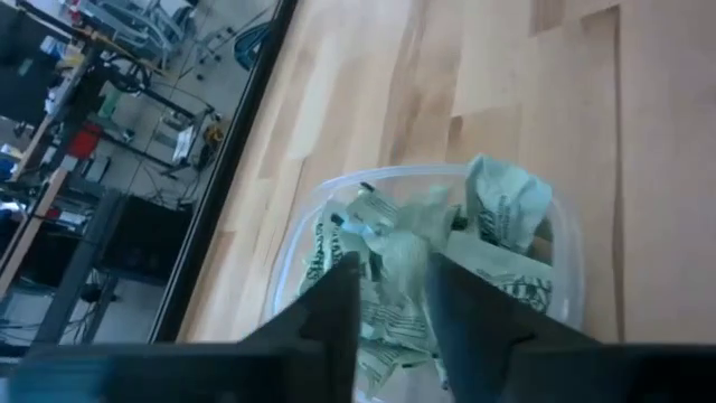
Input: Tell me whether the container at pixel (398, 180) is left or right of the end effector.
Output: right
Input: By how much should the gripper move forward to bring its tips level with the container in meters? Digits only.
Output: 0.128
